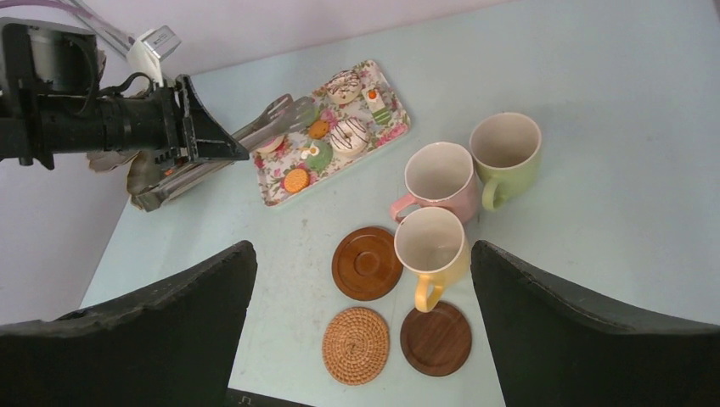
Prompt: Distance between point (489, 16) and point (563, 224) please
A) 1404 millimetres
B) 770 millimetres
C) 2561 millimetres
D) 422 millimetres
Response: D)

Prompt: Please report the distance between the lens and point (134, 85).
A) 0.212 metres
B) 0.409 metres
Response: B)

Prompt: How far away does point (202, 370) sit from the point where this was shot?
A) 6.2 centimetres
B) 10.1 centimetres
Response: B)

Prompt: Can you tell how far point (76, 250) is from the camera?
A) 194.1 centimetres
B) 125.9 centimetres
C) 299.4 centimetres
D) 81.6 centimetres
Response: D)

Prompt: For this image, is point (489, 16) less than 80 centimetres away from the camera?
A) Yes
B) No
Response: A)

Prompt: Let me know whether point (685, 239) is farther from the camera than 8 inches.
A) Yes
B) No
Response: A)

